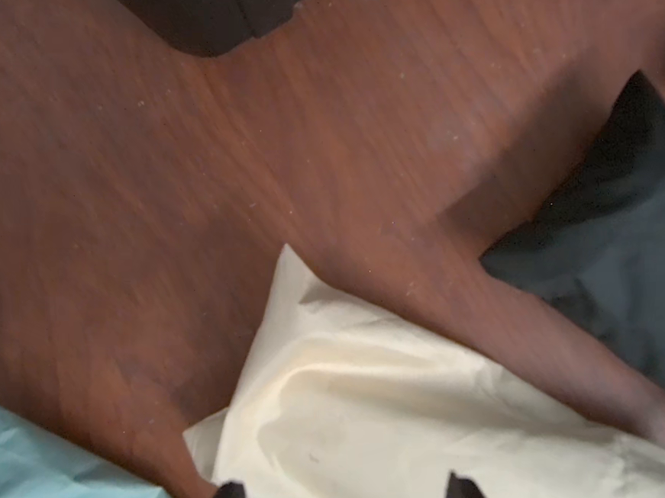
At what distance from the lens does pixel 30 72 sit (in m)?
0.202

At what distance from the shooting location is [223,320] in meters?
0.199

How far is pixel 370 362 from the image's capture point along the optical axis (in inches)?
6.92

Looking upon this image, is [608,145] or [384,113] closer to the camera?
[608,145]

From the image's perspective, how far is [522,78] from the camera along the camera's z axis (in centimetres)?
19.4

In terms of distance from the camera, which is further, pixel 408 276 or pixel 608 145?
pixel 408 276

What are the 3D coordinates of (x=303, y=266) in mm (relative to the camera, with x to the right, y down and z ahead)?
(-10, 5, 183)

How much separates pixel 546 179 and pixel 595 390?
7.6 cm

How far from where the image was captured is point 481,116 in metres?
0.195

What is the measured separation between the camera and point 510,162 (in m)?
0.194

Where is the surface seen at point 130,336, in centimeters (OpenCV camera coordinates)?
(-7.5, 3.0, 20.1)

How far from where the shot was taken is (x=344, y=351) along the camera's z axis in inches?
6.79

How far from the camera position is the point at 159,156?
20.0cm

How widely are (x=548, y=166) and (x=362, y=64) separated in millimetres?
81

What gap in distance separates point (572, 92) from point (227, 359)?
0.164m

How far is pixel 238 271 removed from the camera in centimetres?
19.9

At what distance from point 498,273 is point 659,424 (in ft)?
0.277

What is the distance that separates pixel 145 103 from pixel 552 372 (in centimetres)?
18.3

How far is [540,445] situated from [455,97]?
119mm

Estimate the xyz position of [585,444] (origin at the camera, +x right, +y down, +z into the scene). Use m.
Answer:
(0.083, 0.059, 0.170)
